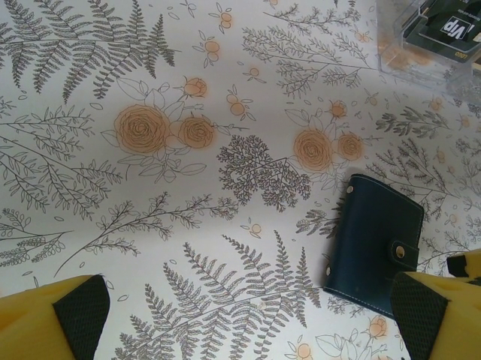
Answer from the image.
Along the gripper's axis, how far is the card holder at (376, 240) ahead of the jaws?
12.7 cm

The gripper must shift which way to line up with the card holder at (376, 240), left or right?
right

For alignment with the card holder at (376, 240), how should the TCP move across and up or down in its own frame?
10.9 cm right / 7.9 cm down

